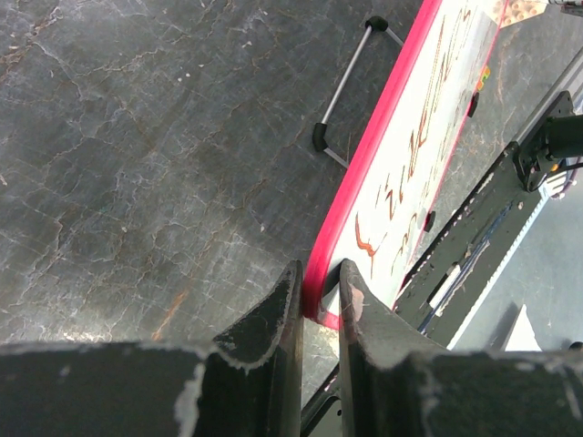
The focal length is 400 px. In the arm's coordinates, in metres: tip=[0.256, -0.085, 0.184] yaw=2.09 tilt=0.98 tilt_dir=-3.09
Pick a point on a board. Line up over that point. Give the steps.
Board: at (372, 229)
Going straight down, the gripper lands at: (190, 236)
Gap right in the picture ≈ 0.023 m
Gap up in the picture ≈ 0.014 m
Picture right, in the arm's axes = (cos(yaw), sin(yaw)) = (cos(2.09), sin(2.09)) = (-0.496, 0.868)
Picture up, in the arm's axes = (-sin(yaw), cos(yaw)) = (-0.868, -0.496)
Move = gap right * picture right + gap up * picture up = 0.023 * (-0.496, 0.868) + 0.014 * (-0.868, -0.496) = (-0.024, 0.013) m
Target = tip + move = (0.256, -0.085) + (-0.024, 0.013) = (0.232, -0.072) m
Distance to move = sqrt((-0.024)^2 + 0.013^2) = 0.027 m
Lined up before moving (within 0.02 m)? 0.027 >= 0.02, so no
